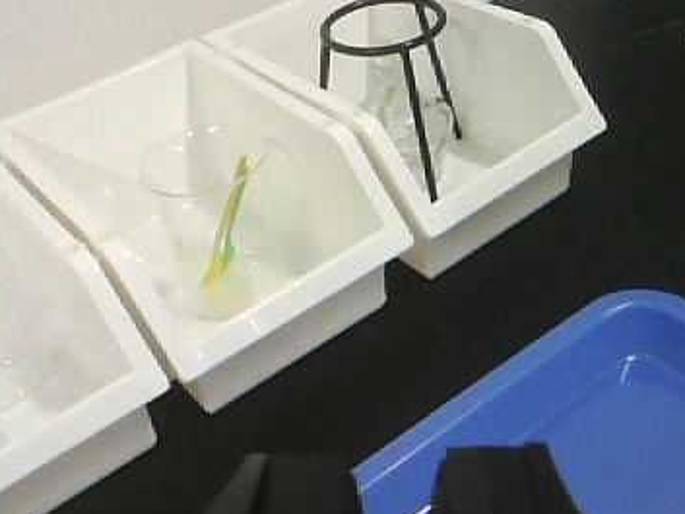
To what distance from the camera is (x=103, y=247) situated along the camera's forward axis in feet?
1.621

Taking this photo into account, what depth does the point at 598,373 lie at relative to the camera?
1.677 ft

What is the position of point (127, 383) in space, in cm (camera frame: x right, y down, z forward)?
(-10.5, 6.2, 47.9)

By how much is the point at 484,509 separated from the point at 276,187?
20.13 inches

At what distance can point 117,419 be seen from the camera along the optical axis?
48.0cm

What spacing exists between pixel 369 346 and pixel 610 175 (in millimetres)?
225

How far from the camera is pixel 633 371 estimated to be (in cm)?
51.1

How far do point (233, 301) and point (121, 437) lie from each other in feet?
0.423

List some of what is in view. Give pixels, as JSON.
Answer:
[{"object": "black wire tripod stand", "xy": [422, 134]}]

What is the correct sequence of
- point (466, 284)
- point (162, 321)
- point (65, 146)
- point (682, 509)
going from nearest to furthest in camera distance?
point (682, 509)
point (162, 321)
point (466, 284)
point (65, 146)

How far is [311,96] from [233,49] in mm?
97

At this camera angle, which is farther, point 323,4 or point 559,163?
point 323,4

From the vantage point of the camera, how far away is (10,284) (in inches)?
22.21

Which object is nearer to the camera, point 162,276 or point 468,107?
point 162,276

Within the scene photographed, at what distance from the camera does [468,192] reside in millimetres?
563

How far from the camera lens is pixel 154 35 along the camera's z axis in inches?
28.91

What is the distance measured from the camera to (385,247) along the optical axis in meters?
0.540

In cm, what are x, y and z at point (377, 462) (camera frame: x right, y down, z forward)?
(1.7, 9.7, 45.3)
